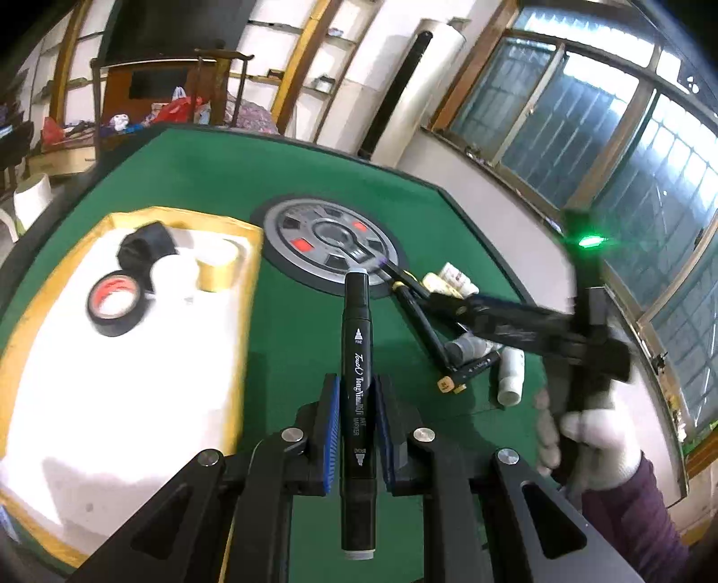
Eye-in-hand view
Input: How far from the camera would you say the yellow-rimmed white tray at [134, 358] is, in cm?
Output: 15.5 cm
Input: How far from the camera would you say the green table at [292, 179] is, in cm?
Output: 44.9 cm
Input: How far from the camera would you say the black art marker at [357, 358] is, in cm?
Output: 11.1 cm
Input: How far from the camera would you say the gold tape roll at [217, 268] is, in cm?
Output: 20.9 cm
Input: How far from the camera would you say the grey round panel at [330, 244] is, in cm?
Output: 35.0 cm
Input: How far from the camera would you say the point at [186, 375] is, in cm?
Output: 16.9 cm
